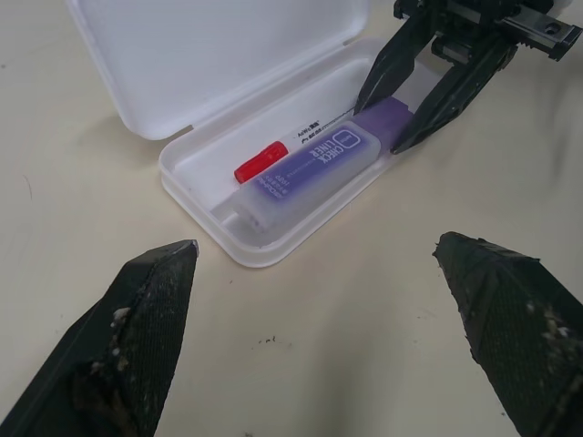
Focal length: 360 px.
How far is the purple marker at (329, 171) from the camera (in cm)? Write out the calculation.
Actual span ≈ 3.0 cm
Edge pixels: (310, 142), (340, 188)
Span in the image = sqrt((340 - 310)^2 + (188 - 142)^2) = 55 px
Depth = focal length * actual span / span in the image = 360 * 3.0 / 55 = 19.6 cm
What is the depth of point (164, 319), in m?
0.077
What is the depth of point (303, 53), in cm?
26.8
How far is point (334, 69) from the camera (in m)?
0.277
